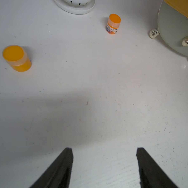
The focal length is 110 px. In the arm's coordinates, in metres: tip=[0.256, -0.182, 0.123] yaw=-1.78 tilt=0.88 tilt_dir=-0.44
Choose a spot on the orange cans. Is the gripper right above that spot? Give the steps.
Orange cans: pixel (15, 58)
Spot straight below the gripper: (88, 144)
Offset right in the image: about -0.136 m
Offset up in the image: about 0.130 m
Image right, in the arm's axes = (cos(yaw), sin(yaw)) = (cos(-1.78), sin(-1.78)) = (-0.208, -0.978)
Image up, in the arm's axes = (-sin(yaw), cos(yaw)) = (0.978, -0.208)
Move = offset right * image right + offset up * image up = -0.136 * (-0.208, -0.978) + 0.130 * (0.978, -0.208) = (0.155, 0.106) m
New position = tip + move = (0.256, -0.182) + (0.155, 0.106) = (0.411, -0.076) m
Distance to move = sqrt(0.155^2 + 0.106^2) = 0.188 m
Lined up (within 0.02 m)? 0.188 >= 0.02, so no
